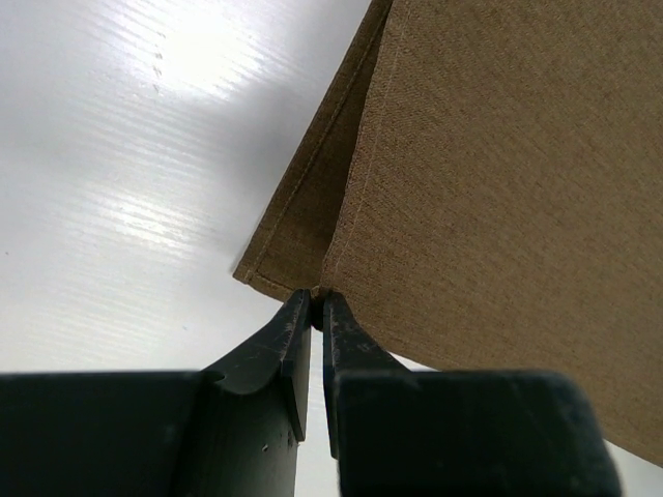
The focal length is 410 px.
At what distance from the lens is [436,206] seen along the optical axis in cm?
19.0

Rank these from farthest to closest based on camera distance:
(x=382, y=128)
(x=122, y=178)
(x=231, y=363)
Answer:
1. (x=122, y=178)
2. (x=382, y=128)
3. (x=231, y=363)

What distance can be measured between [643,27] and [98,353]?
0.334m

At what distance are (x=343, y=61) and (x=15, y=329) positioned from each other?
217 mm

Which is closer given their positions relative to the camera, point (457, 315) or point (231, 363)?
point (231, 363)

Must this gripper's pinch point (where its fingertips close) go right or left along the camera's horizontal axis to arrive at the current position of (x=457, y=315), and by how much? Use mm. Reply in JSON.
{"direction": "right", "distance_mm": 70}

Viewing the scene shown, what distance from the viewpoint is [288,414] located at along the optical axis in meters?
0.077

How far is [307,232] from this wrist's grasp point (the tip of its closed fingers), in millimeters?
52

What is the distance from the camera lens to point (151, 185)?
20.1 centimetres

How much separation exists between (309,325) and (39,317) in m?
0.168

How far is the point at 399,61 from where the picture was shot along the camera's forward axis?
17.4cm

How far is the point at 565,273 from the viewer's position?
0.221m

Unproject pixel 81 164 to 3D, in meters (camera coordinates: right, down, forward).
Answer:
(-0.121, -0.043, 0.192)

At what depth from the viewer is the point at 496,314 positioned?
218 millimetres

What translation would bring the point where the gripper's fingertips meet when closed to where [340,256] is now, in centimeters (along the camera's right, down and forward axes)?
(0.8, -1.5, 2.7)

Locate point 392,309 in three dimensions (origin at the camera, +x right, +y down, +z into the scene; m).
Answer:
(0.028, 0.027, 0.198)

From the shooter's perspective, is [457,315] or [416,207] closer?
[416,207]

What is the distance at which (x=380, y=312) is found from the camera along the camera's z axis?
19.6cm

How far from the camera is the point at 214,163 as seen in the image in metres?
0.204

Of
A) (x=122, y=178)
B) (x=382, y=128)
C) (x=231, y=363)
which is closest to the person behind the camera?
(x=231, y=363)

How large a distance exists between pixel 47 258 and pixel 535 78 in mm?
257

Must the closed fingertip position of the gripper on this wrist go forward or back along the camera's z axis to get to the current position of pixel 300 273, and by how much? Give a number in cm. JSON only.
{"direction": "forward", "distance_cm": 4.7}

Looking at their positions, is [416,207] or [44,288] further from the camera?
[44,288]

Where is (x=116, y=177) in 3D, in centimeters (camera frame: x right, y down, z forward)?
(-10.7, -3.8, 19.7)

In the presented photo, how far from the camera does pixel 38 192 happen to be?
0.192 m

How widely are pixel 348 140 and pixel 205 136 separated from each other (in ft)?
0.233

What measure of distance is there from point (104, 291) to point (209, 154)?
9.3 cm
